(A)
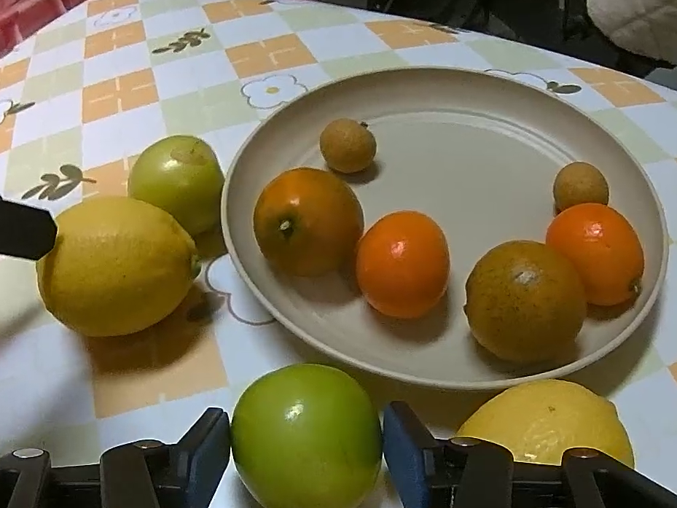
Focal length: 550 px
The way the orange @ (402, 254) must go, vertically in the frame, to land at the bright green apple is up.
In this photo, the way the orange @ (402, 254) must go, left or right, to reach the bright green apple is left.
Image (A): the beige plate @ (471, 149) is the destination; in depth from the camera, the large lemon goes farther
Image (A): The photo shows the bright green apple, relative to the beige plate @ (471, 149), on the left.
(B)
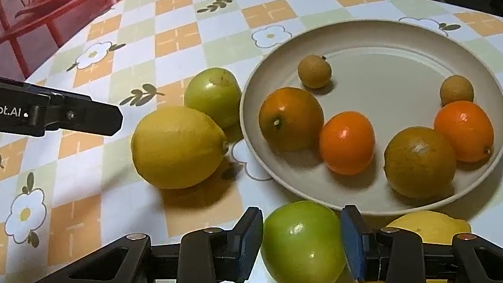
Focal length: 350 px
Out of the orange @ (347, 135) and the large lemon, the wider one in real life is the large lemon.
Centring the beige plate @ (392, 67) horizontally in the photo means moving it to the left.
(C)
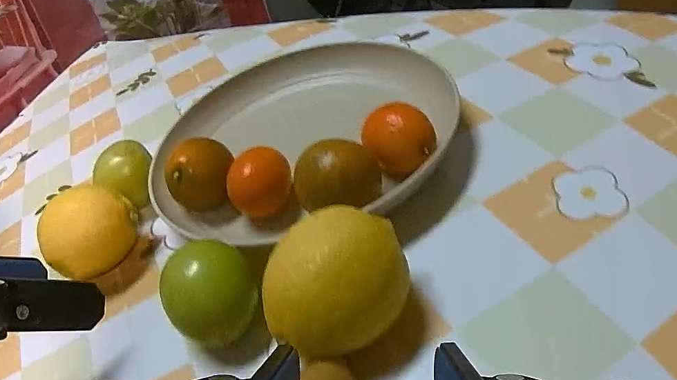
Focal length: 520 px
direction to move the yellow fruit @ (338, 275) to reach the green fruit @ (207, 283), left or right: left
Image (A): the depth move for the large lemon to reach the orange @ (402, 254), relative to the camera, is farther
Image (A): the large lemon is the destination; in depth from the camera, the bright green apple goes closer
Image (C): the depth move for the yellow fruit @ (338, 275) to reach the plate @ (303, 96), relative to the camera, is farther
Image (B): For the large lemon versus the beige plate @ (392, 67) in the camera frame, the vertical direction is down.
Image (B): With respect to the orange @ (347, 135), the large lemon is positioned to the left in the frame.
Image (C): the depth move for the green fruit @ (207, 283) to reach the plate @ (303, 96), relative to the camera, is farther
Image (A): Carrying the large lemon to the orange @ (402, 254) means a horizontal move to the left in the frame.
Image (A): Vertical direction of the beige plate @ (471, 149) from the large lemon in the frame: up
